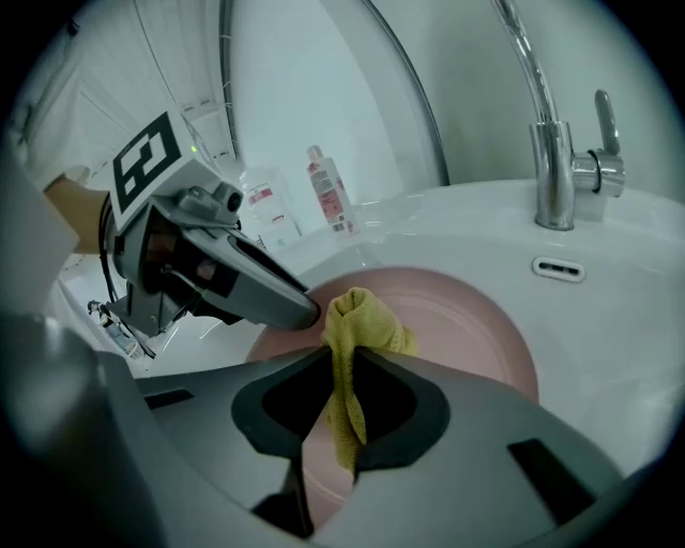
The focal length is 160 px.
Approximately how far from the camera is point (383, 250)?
27.1 centimetres

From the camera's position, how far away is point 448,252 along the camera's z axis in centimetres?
17.7

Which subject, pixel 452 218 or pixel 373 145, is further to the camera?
pixel 373 145

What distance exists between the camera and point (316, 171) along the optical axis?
305 mm

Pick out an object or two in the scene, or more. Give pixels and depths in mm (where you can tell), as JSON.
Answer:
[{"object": "cloth", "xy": [362, 315], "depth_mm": 105}, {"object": "plate", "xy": [471, 321]}]

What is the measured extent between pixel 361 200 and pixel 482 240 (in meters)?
0.342

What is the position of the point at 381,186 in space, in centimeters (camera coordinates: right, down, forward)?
(8.9, -19.3, 34.5)

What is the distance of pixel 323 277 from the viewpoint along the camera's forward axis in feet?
0.919

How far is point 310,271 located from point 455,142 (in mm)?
428

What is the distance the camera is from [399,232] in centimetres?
23.7

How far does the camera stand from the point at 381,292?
0.446 feet

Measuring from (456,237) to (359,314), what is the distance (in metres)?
0.150

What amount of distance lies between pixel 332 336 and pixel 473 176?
0.433 m

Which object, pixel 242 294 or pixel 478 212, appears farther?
pixel 478 212

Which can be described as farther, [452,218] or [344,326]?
[452,218]

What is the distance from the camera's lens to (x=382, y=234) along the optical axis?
0.911 ft

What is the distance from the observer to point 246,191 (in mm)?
1071

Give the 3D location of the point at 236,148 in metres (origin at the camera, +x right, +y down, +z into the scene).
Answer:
(-2.044, -2.329, 2.307)
